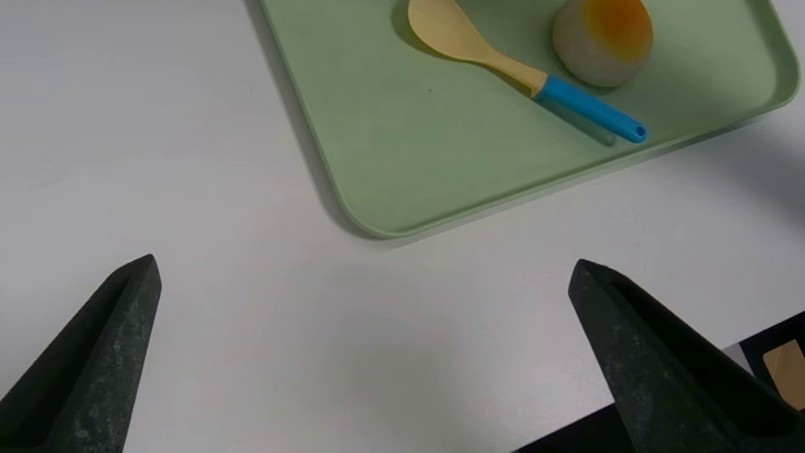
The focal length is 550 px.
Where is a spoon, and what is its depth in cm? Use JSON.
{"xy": [446, 31], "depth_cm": 35.5}
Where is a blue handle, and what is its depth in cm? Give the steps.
Pixel: (575, 99)
Edge pixels: (543, 87), (647, 132)
Apparent size = sqrt((647 - 543)^2 + (132 - 87)^2) = 113 px
Real size: about 7.5 cm
Distance from the camera = focal length * real size / apparent size = 550 * 7.5 / 113 = 36.5 cm
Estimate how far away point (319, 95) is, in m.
0.339
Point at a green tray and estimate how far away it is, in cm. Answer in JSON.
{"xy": [441, 146], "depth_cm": 34.9}
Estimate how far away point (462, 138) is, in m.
0.353
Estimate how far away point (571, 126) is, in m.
0.369
